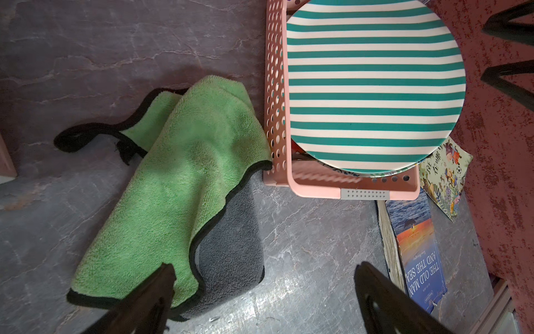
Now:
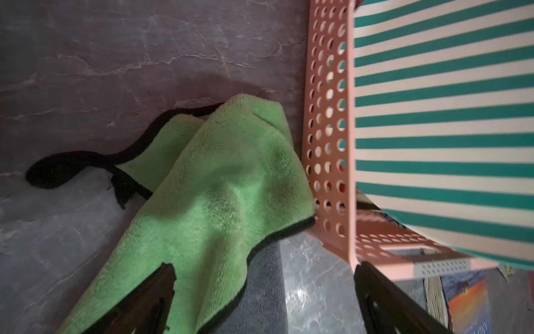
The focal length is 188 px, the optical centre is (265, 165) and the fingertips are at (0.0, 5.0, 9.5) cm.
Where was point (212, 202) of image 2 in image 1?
[195, 154]
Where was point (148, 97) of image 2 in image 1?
[139, 84]
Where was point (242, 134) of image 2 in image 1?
[213, 102]
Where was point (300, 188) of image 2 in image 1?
[259, 140]
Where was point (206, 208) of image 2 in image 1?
[191, 160]
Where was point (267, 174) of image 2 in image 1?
[236, 135]
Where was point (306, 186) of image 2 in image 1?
[264, 140]
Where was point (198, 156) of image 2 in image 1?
[181, 117]
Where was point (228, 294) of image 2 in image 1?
[211, 212]
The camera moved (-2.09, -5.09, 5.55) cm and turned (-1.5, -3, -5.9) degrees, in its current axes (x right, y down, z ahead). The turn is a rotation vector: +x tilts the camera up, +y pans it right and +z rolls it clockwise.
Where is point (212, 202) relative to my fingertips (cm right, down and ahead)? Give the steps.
Same point in image 1: (195, 154)
Lens distortion: small
With the camera's turn undone = (195, 154) rotated by (1.5, 3, 5.9) degrees = (208, 143)
Shift in y = 143 - 202 = -59 px
Pixels from centre = 143 - 165 = -22 px
Depth = (focal length * move down - pixels from centre * move ahead) / shift = (188 * (-5.09) - (-22) * 5.55) / (-59) = (-956.92 - (-122.1)) / (-59) = -834.82 / (-59) = 14.1 cm
Right of the camera ~ -4.0 cm
Down from the camera ~ 2.6 cm
Offset = (right, down, depth) - fingertips = (-4.0, 2.6, 14.1) - (0.0, 5.0, 9.5) = (-4.0, -2.4, 4.6) cm
Is that point where the fingertips would close? no
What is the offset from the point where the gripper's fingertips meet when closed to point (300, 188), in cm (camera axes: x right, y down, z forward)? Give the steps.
Same point in image 1: (259, 140)
Lens distortion: small
With the camera's turn undone = (259, 140) rotated by (1.5, 3, 5.9) degrees = (272, 135)
Shift in y = 135 - 188 = -53 px
Pixels from centre = 135 - 165 = -30 px
Depth = (focal length * move down - pixels from centre * move ahead) / shift = (188 * (-5.09) - (-30) * 5.55) / (-53) = (-956.92 - (-166.5)) / (-53) = -790.42 / (-53) = 14.9 cm
Right of the camera = (x - centre x) * depth / focal length = (300 - 265) * 14.9 / 188 = 2.8 cm
Down from the camera = (y - centre y) * depth / focal length = (188 - 165) * 14.9 / 188 = 1.8 cm
Offset = (right, down, depth) - fingertips = (2.8, 1.8, 14.9) - (0.0, 5.0, 9.5) = (2.8, -3.2, 5.4) cm
Is that point where the fingertips would close? no
